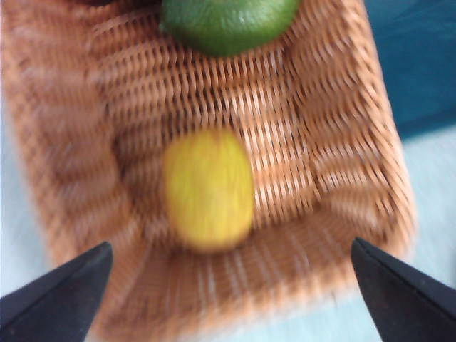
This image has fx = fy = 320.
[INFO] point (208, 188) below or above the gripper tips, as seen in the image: Above.
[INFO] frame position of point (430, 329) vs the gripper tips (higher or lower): Lower.
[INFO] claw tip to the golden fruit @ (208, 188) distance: 7.0 centimetres.
